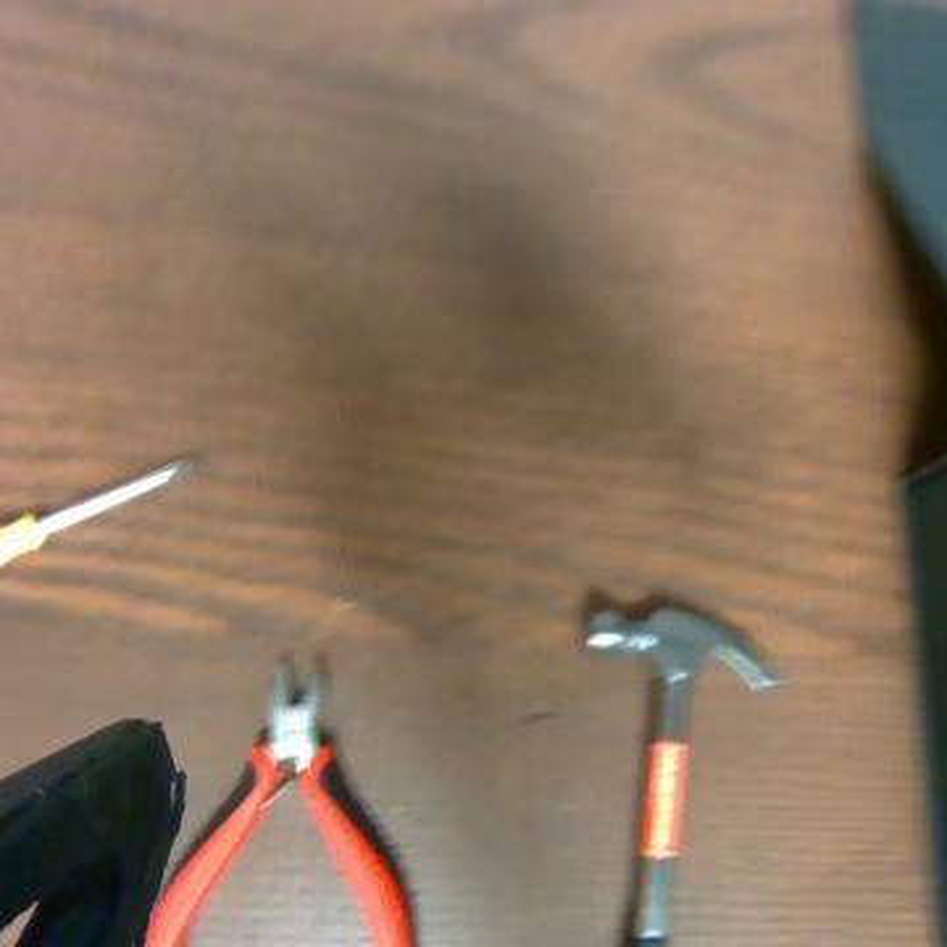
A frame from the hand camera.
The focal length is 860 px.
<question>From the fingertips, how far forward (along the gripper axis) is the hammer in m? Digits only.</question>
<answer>0.171</answer>
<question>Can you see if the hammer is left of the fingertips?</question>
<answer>No</answer>
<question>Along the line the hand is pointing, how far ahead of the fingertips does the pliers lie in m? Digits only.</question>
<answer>0.128</answer>
